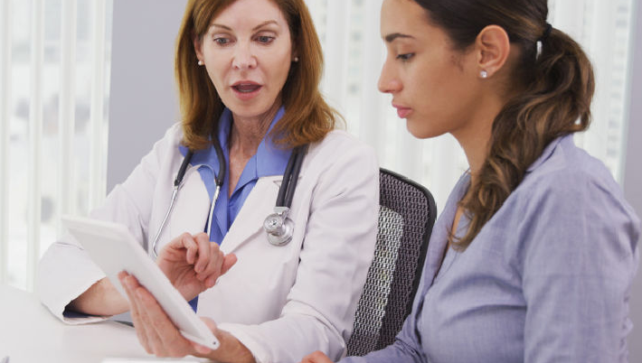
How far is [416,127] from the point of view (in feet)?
3.91

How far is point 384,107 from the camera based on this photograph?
109 inches

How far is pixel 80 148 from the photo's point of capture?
2853 mm

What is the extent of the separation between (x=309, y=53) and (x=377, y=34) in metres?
1.19

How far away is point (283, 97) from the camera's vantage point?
168 centimetres

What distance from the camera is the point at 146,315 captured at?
1.00 m

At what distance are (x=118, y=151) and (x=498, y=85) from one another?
6.88ft

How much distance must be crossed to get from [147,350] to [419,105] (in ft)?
1.88

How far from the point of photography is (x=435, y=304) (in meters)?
1.12

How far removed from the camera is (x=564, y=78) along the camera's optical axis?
110 centimetres

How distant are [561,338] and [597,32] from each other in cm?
215

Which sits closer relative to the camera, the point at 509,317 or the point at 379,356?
the point at 509,317

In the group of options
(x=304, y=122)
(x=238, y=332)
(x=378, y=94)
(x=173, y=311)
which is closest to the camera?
(x=173, y=311)

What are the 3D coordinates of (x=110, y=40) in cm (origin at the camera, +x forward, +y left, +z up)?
(287, 86, 58)

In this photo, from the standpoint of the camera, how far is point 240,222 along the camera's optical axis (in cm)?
149

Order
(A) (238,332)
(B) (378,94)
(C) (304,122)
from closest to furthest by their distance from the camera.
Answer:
(A) (238,332), (C) (304,122), (B) (378,94)

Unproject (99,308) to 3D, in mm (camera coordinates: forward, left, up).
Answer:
(1247, 392, -225)

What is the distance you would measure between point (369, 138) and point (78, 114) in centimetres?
118

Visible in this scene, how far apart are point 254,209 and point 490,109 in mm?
569

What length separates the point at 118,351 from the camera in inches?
43.2

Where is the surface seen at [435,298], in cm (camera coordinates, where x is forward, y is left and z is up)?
(112, -18, -18)

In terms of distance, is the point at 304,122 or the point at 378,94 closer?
the point at 304,122

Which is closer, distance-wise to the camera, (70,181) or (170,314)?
(170,314)
